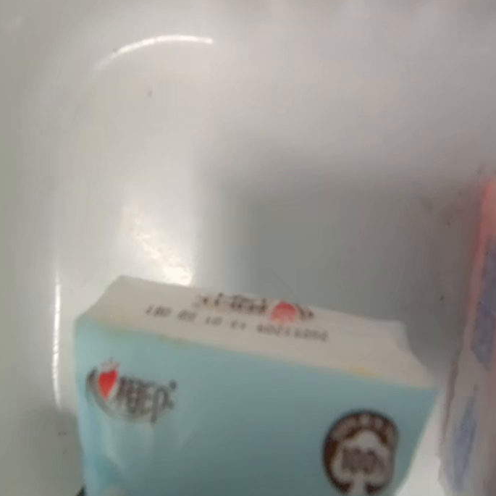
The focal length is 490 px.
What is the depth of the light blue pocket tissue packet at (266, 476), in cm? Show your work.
Actual size ≈ 4.3 cm
Edge pixels: (83, 476), (405, 476)
Apparent size = 405 − 83 = 322 px
Depth = focal length × actual size / apparent size = 490 × 4.3 / 322 = 6.5 cm
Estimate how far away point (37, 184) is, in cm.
11.8
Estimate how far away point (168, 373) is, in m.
0.063
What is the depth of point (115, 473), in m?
0.066
